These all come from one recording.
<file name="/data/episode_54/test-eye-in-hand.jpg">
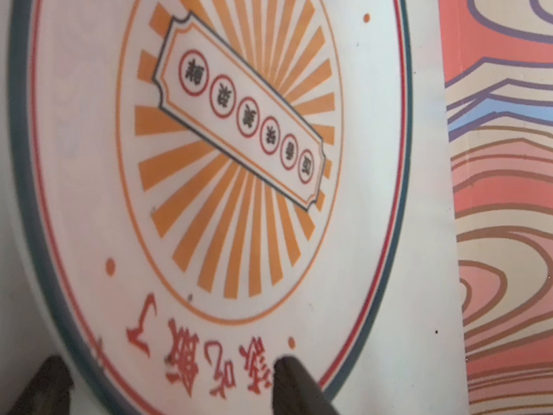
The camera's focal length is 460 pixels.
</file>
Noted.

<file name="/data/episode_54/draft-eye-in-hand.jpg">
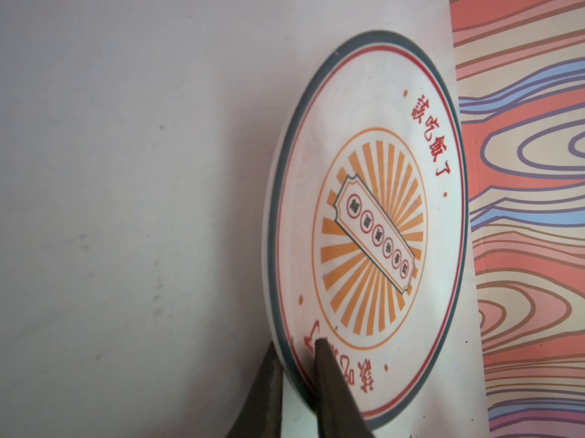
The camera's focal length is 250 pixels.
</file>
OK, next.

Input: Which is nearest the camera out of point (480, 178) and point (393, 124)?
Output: Point (393, 124)
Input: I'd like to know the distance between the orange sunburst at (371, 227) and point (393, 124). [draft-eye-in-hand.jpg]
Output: Roughly 2.2 in
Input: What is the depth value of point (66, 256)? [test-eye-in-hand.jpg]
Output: Roughly 3.3 in
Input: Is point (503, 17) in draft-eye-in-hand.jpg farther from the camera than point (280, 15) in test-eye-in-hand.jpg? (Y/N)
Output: Y
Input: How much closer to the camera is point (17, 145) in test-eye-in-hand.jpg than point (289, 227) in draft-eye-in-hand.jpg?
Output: 0.8 in
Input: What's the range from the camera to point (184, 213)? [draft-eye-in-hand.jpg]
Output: Roughly 2.9 in
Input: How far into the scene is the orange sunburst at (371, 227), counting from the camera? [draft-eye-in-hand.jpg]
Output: Roughly 5.0 in
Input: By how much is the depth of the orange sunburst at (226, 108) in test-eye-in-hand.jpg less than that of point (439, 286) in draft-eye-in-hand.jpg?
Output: 1.8 in
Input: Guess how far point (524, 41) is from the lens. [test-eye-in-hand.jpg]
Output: Roughly 12.8 in
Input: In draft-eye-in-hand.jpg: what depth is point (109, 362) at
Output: Roughly 2.5 in
